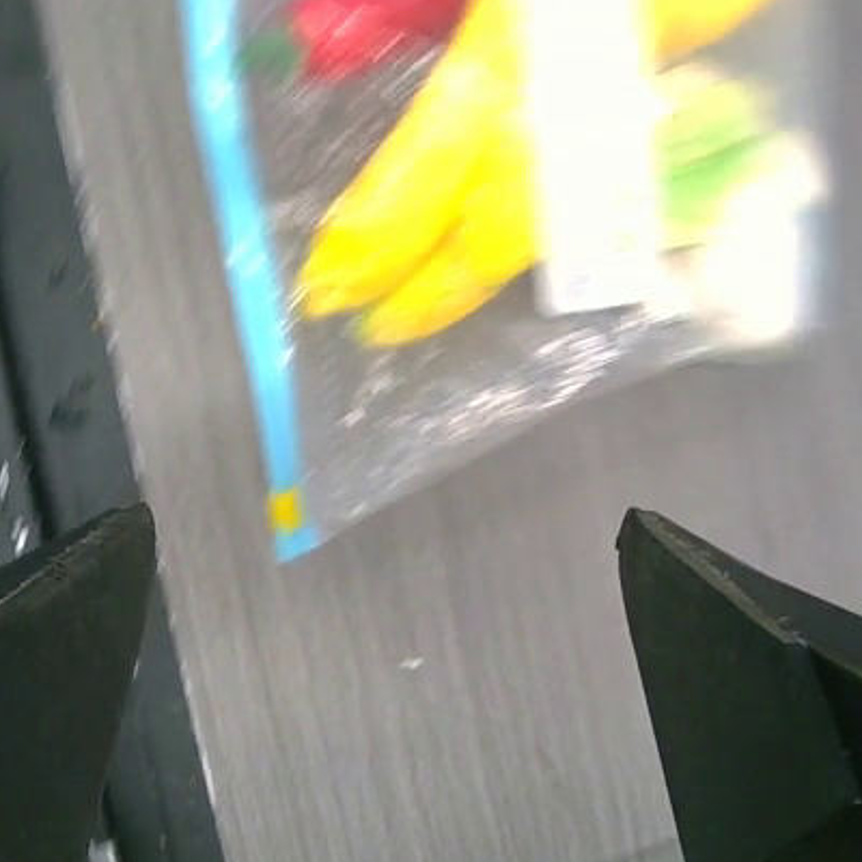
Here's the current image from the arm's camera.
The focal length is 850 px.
Would a move to the left bring the gripper in line with the long red chili pepper? Yes or no?
Answer: Yes.
What advance is still needed to bring the fingertips level with the long red chili pepper?
Answer: 187 millimetres forward.
